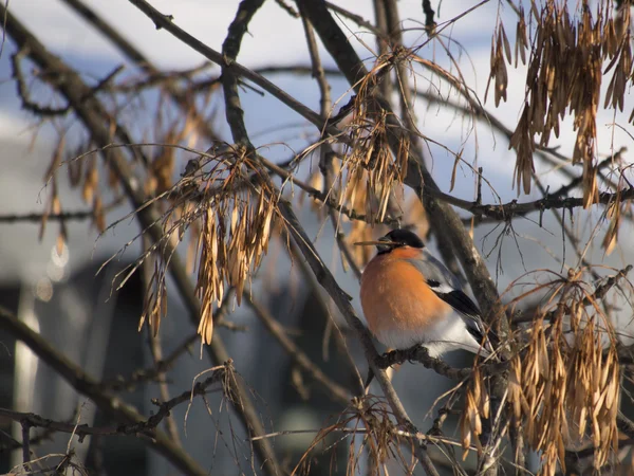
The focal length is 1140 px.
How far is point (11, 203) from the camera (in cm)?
130.1
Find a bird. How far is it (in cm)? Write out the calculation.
Location: (417, 299)
Opposite edges: (359, 242), (485, 357)
Size in the image = √((485 - 359)² + (357 - 242)²) = 171 px
Actual size ≈ 14.5 cm
Depth = focal length × actual size / size in the image = 1140 × 14.5 / 171 = 96.7 cm
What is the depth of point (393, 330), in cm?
94.6
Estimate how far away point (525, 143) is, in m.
0.675
